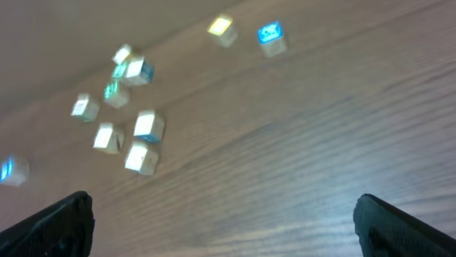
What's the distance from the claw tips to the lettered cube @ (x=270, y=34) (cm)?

roughly 30.0 cm

